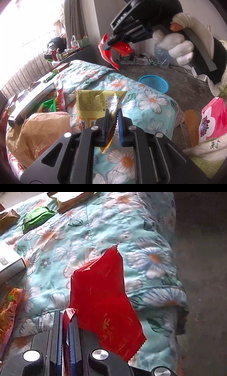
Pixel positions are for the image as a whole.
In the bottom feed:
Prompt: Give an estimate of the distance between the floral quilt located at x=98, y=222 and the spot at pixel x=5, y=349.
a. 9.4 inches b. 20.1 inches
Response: a.

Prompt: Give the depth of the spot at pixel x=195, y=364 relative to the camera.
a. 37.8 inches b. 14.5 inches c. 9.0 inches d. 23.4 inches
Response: d.

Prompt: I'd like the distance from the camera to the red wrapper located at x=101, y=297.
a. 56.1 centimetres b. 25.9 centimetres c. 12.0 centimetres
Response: c.

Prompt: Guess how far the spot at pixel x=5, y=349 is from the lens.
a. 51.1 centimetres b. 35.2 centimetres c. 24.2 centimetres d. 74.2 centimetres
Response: c.

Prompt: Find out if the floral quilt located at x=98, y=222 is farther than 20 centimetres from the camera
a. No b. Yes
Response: b.

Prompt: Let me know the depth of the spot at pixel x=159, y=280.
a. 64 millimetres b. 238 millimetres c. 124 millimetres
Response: b.

